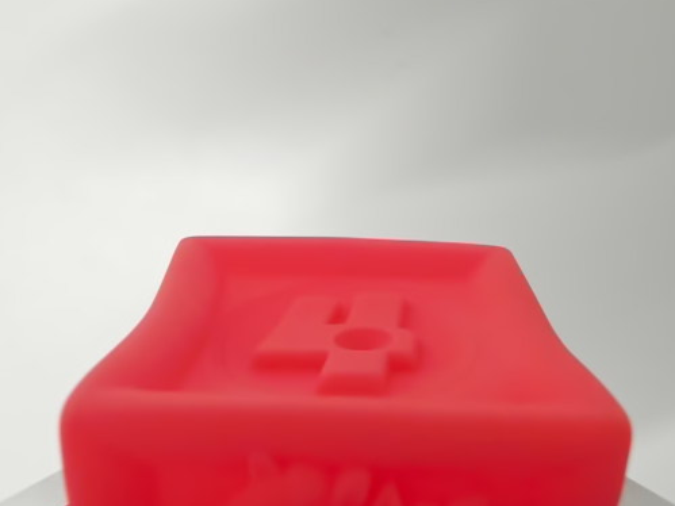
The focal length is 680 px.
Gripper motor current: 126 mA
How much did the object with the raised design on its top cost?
I can't tell its price from a photo.
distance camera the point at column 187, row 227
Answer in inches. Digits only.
9.6
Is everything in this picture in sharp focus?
No, the picture looks soft, and the near part of the object is blurry.
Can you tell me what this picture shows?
A red block with a raised shape like a number 4 on its recessed top face, seen up close against a pale grey and white background.
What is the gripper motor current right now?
126 mA
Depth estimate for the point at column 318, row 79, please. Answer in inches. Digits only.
8.9
